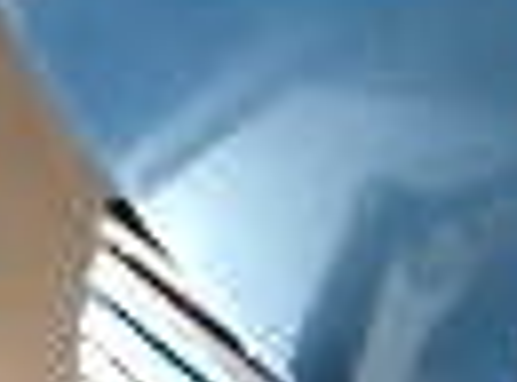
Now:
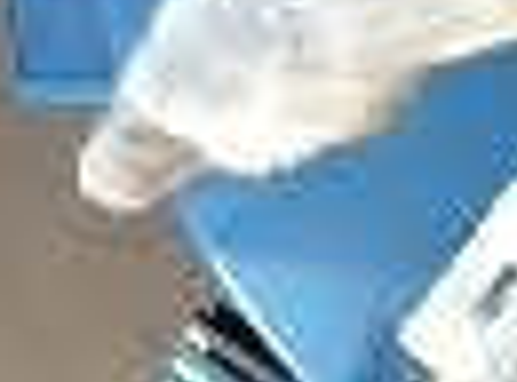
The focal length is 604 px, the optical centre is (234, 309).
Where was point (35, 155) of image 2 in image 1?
hidden
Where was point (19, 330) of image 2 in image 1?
[49, 198]
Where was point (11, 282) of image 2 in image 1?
[35, 147]
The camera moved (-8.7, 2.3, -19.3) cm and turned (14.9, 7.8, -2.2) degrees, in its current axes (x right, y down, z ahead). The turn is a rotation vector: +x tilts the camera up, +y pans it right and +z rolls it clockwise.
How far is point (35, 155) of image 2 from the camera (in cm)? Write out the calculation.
Match in image 1: hidden, so can't triangulate
Depth: about 162.6 cm
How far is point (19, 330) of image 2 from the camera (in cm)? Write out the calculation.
Match in image 1: (49, 198)
Lens distortion: too large to triangulate
Depth: about 183.8 cm
